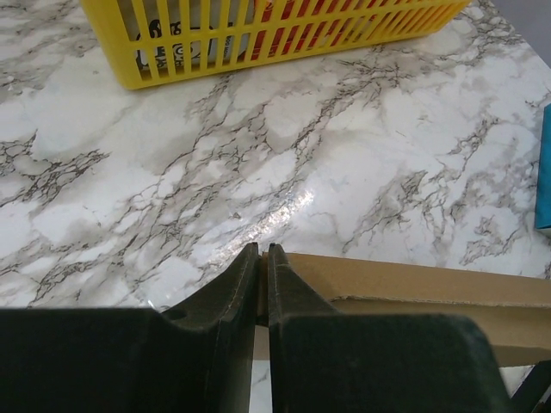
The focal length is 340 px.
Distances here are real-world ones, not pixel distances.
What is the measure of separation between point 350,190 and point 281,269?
227 millimetres

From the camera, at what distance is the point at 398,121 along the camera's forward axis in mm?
366

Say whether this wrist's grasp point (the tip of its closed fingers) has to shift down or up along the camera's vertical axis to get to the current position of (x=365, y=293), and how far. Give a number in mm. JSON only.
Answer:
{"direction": "down", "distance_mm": 19}

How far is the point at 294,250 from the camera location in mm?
292

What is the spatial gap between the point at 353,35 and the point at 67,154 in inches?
11.46

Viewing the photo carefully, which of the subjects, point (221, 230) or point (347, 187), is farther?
point (347, 187)

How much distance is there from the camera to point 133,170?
0.279 m

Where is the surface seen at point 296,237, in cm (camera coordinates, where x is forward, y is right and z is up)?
(29.6, 1.6, -2.3)

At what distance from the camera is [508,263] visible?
0.344 meters

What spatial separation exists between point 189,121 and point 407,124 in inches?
9.11

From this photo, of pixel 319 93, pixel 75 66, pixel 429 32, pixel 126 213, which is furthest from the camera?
pixel 429 32

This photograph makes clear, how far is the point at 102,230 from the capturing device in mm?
259

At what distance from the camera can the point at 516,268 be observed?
34.5 centimetres

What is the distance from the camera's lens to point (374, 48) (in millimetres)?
391

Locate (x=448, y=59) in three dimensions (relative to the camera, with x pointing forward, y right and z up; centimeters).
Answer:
(41.8, 21.4, 18.9)

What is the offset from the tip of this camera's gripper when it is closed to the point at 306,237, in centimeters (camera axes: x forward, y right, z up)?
(15.0, 3.2, -0.5)

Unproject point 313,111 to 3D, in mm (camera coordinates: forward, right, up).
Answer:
(342, 37, 101)

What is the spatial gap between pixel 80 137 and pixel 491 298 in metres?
0.310

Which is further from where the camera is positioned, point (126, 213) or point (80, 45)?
point (80, 45)

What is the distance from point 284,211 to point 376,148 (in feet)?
0.410

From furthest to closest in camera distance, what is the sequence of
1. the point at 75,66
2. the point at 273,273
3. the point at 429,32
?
the point at 429,32
the point at 75,66
the point at 273,273

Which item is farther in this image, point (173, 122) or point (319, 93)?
point (319, 93)

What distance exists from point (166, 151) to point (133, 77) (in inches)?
2.50

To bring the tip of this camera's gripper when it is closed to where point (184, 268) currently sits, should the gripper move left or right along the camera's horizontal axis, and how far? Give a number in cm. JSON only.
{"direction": "left", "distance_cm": 6.7}

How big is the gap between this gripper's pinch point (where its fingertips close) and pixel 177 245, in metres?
0.142

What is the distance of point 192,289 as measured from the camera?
0.860ft

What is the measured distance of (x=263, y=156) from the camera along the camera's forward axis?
0.313m
